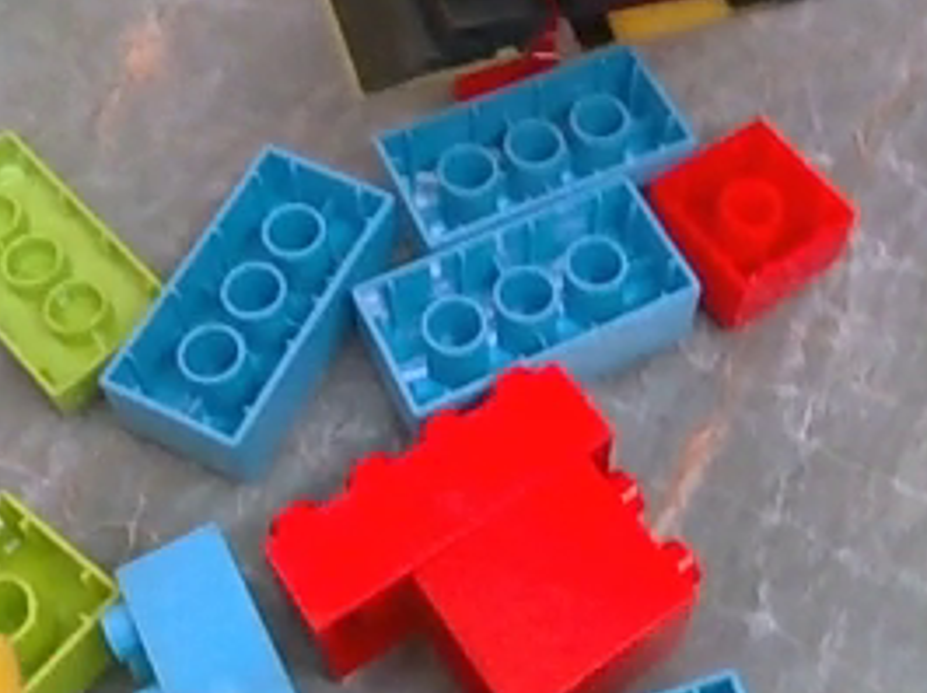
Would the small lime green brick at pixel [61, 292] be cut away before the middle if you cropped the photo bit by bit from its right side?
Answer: No.
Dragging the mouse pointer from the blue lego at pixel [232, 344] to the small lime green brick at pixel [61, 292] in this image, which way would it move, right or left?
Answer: Left.
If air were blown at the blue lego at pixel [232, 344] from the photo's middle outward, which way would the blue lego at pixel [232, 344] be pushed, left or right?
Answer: Left.
